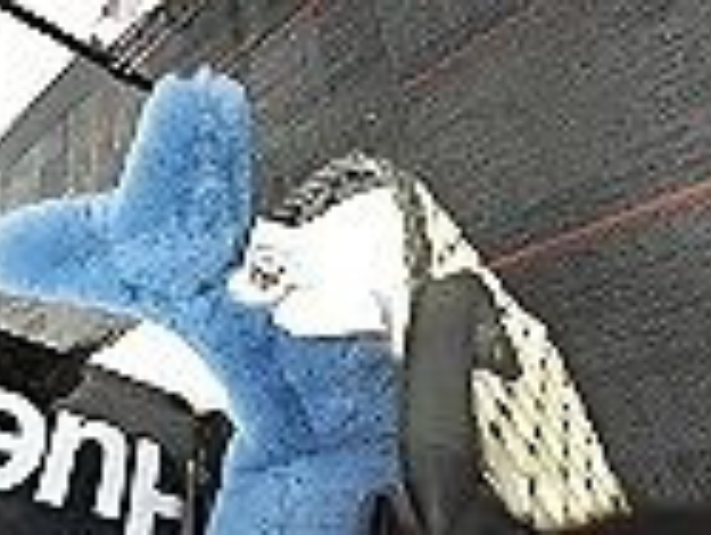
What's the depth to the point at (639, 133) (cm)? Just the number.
70.1
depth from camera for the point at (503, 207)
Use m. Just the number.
0.788
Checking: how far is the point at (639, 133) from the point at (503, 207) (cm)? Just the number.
20.4
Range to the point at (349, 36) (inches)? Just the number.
42.0
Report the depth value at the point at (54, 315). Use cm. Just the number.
148.9
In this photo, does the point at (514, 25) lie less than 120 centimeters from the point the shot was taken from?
yes
